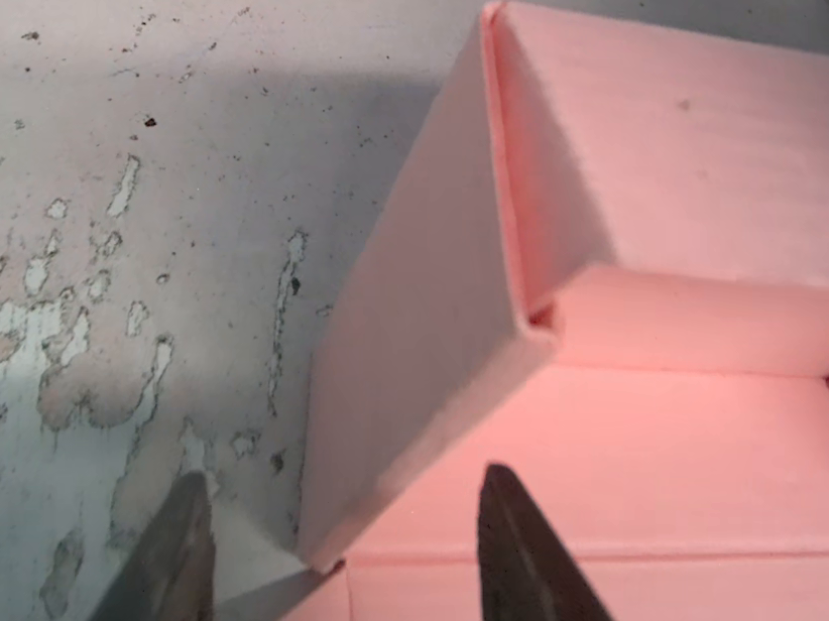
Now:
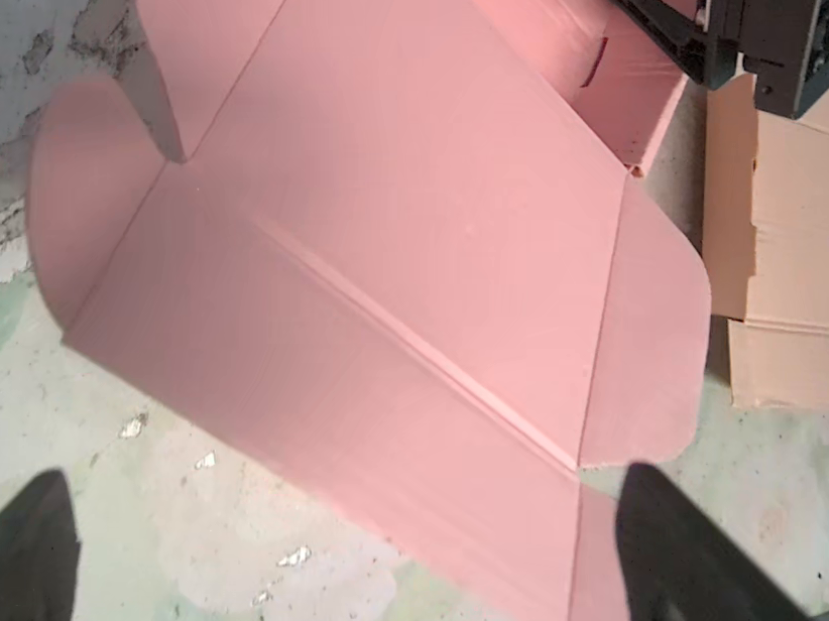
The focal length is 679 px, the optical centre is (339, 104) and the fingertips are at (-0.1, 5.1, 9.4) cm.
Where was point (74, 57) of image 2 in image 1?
[117, 561]
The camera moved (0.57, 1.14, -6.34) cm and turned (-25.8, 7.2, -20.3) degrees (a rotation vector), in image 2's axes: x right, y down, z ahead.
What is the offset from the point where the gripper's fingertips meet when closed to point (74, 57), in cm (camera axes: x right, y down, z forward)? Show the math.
Same point in image 1: (117, 561)
Lens distortion: small
With the camera's turn undone = (117, 561) rotated by (25.8, -7.2, 20.3) degrees = (-24, 116)
Shift in x = -24 - 74 = -98 px
Pixels from centre = -24 - 339 = -363 px
Depth = (focal length · move right - pixels from centre · move ahead) / shift = (679 · 0.57 - (-363) · (-6.34)) / (-98) = (387.03 - 2301.42) / (-98) = -1914.39 / (-98) = 19.5 cm
Right of the camera = (x - centre x) · depth / focal length = (74 - 339) · 19.5 / 679 = -7.6 cm
Down from the camera = (y - centre y) · depth / focal length = (57 - 104) · 19.5 / 679 = -1.3 cm
Offset = (right, down, depth) - fingertips = (-7.6, -1.3, 19.5) - (-0.1, 5.1, 9.4) = (-7.5, -6.4, 10.1) cm
Would closing now pinch that exact spot? no
